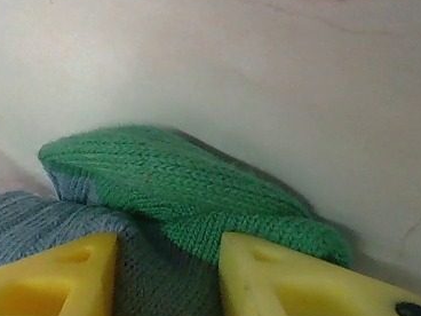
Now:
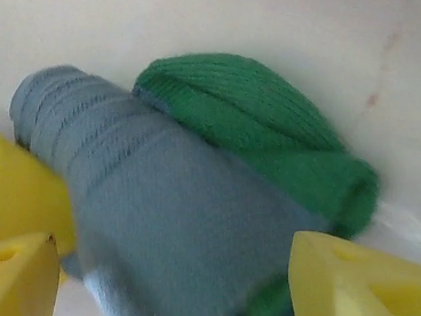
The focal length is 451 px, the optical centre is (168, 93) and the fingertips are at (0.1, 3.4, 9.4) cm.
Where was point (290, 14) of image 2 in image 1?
[305, 67]
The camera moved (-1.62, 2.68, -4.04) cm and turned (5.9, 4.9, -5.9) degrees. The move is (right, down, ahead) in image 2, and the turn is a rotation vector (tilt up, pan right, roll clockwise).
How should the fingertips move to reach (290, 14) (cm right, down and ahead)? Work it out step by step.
In image 1: (305, 67)
Lens distortion: small
With the camera's turn undone = (305, 67) rotated by (-5.9, -4.9, 5.9) degrees = (264, 125)
Shift in y = 125 - 14 = 111 px
Pixels from centre = 125 - 93 = 32 px
Depth = (focal length * move down - pixels from centre * move ahead) / shift = (451 * 2.68 - 32 * (-4.04)) / 111 = (1208.68 - (-129.28)) / 111 = 1337.96 / 111 = 12.1 cm
Right of the camera = (x - centre x) * depth / focal length = (290 - 168) * 12.1 / 451 = 3.3 cm
Down from the camera = (y - centre y) * depth / focal length = (14 - 93) * 12.1 / 451 = -2.1 cm
From the fingertips = (right, down, depth) - fingertips = (3.3, -2.1, 12.1) - (0.1, 3.4, 9.4) = (3.2, -5.5, 2.7) cm
Between the fingers? no
